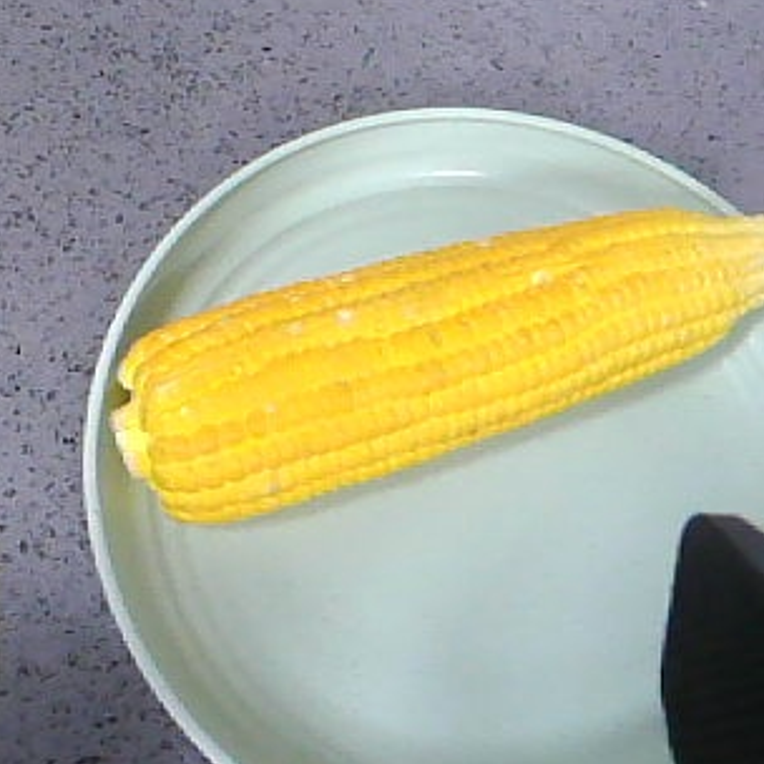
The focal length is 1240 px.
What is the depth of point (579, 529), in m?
0.306
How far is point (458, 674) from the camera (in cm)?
28.7
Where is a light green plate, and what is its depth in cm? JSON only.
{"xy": [410, 657], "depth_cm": 28.8}
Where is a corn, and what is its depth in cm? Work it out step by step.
Pixel: (282, 395)
Endpoints: (440, 250), (499, 431)
Size in the image = √((499 - 440)² + (431 - 250)²) = 190 px
Real size ≈ 4.5 cm
Depth = focal length · real size / size in the image = 1240 · 4.5 / 190 = 29.4 cm
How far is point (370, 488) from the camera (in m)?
0.306
